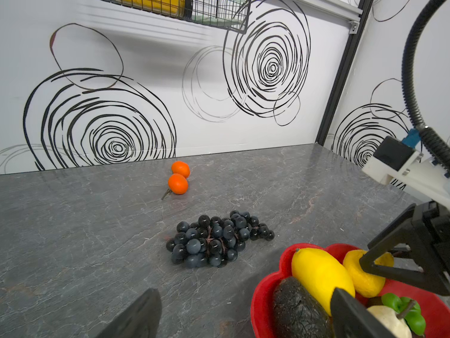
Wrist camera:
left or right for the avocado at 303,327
right
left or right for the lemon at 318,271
right
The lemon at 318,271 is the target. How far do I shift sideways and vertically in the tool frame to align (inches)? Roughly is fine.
right: 3, down: 4
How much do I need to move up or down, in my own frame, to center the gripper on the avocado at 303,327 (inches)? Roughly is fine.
down: 5
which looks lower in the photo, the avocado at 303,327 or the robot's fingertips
the avocado at 303,327
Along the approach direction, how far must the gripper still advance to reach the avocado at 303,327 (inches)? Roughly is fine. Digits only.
2
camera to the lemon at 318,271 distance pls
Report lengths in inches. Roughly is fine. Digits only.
9
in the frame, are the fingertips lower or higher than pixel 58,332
higher
